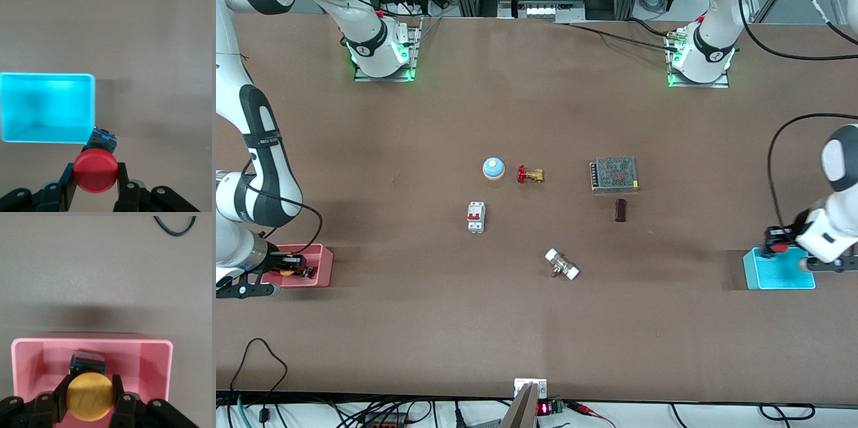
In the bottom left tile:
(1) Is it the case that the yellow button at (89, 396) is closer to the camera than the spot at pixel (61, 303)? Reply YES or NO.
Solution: YES
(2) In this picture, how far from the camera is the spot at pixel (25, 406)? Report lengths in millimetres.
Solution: It's 110 millimetres away.
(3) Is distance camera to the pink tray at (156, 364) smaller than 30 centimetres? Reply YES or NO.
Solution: YES
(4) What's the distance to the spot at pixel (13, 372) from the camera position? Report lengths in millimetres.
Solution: Estimated at 143 millimetres.
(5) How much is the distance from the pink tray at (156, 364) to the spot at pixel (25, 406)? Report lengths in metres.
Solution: They're about 0.131 metres apart.
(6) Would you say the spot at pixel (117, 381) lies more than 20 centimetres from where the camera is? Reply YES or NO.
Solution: NO
